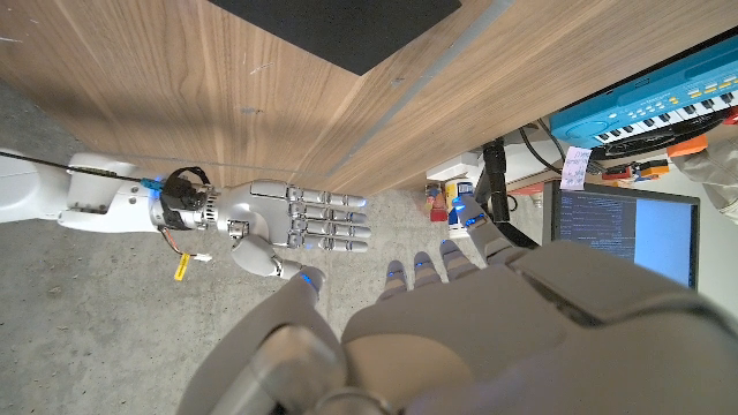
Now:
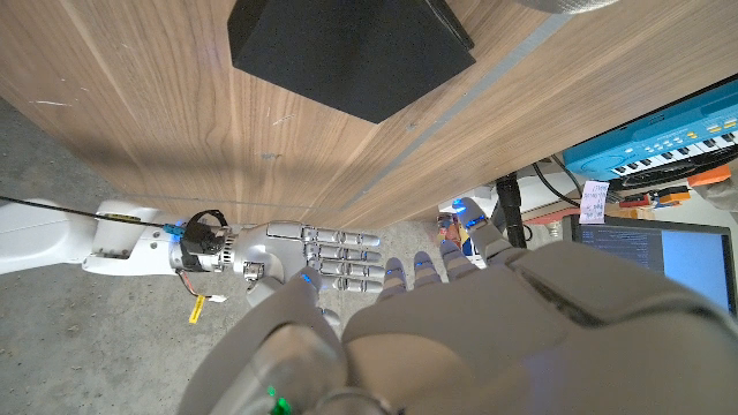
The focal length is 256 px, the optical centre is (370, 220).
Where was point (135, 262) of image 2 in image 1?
[114, 217]
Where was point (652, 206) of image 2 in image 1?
[632, 179]
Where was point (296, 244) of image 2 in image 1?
[281, 204]
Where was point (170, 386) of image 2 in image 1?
[160, 345]
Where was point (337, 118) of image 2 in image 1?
[319, 68]
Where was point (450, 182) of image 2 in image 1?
[437, 147]
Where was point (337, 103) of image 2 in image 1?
[316, 47]
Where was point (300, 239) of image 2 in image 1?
[285, 198]
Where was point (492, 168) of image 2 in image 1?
[479, 132]
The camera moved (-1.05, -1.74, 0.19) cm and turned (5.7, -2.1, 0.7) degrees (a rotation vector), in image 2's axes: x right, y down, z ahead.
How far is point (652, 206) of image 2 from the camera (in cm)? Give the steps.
Same point in image 1: (632, 179)
Lens distortion: small
Without the rotation = (632, 179) rotated by (-5.7, 2.1, -0.7) degrees = (648, 200)
Disparity in y = 200 - 206 = -6 px, too small to triangulate
Depth by eye: about 123.4 cm
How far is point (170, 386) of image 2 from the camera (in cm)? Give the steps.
Same point in image 1: (160, 345)
Lens distortion: small, but non-square pixels can throw off triangulation
Depth by eye: about 66.3 cm
